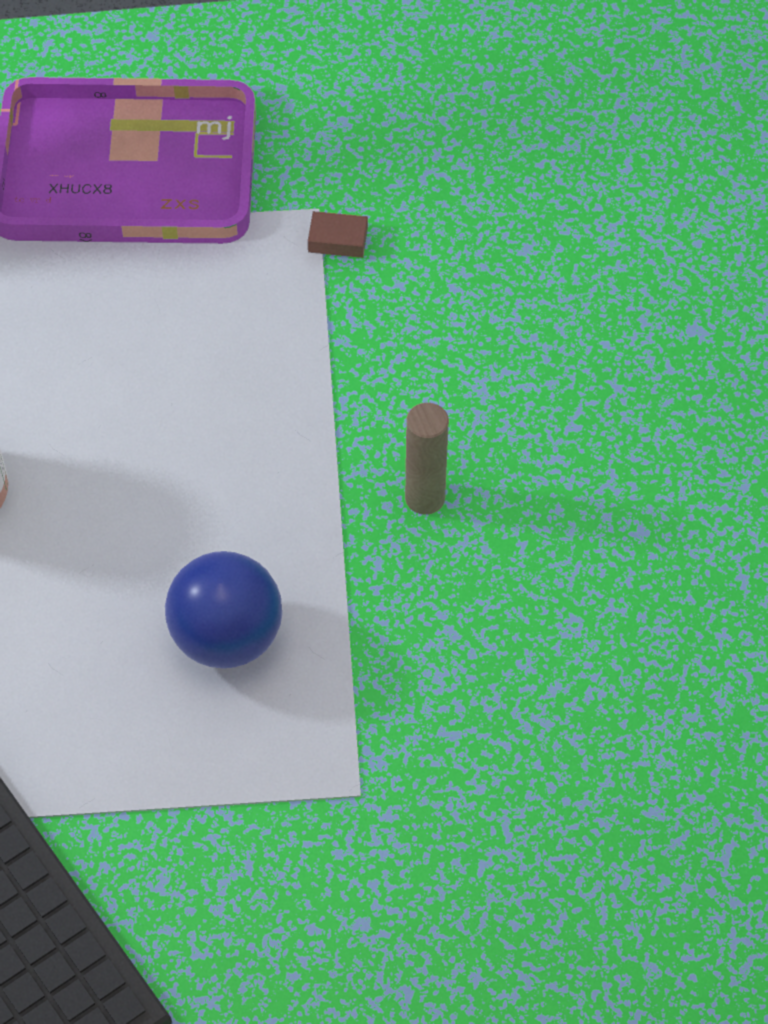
<question>Camera distance of the ball at (223, 609)?
A) 4.1 ft B) 6.0 ft</question>
<answer>A)</answer>
<question>Camera distance of the cylinder at (426, 458)?
A) 4.3 ft B) 2.6 ft</question>
<answer>A)</answer>
<question>Camera distance of point (9, 1023)?
A) 0.5 ft B) 1.0 ft C) 3.9 ft D) 2.0 ft</question>
<answer>C)</answer>
<question>Camera distance of the tray at (126, 160)?
A) 0.5 ft B) 1.1 ft C) 4.9 ft D) 2.3 ft</question>
<answer>C)</answer>
